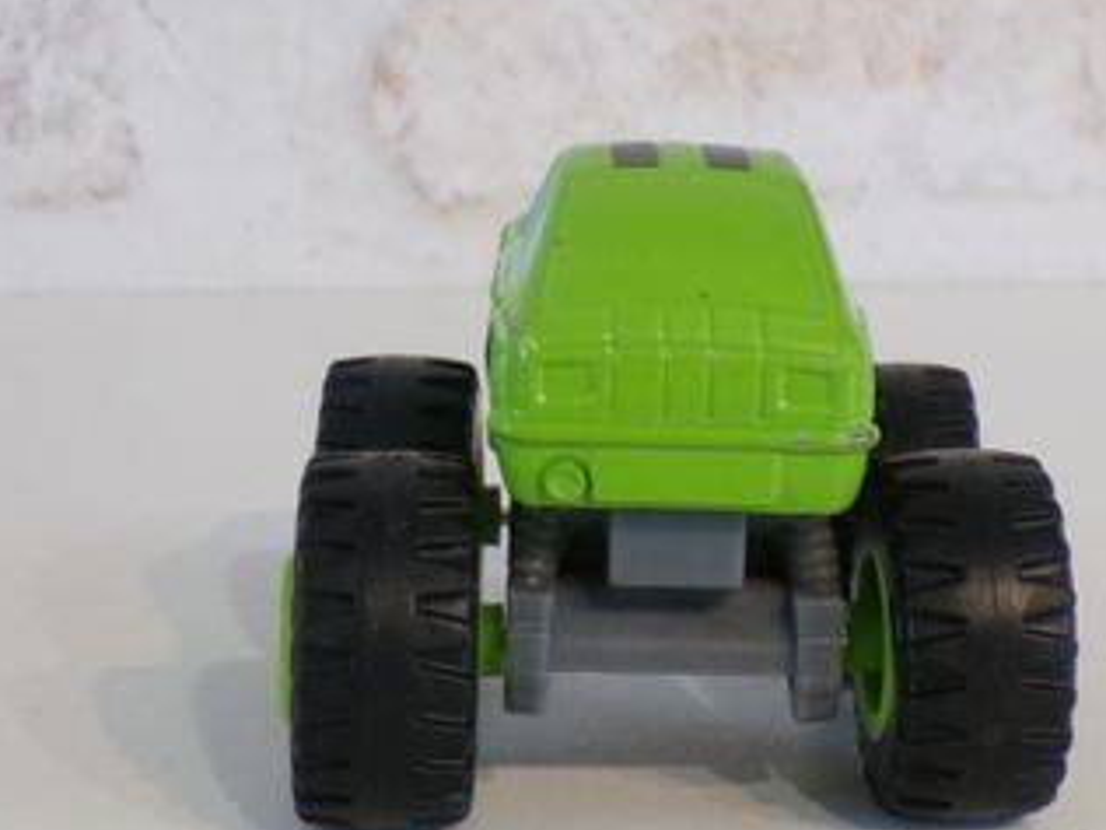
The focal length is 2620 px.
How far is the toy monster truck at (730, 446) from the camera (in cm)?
25.1
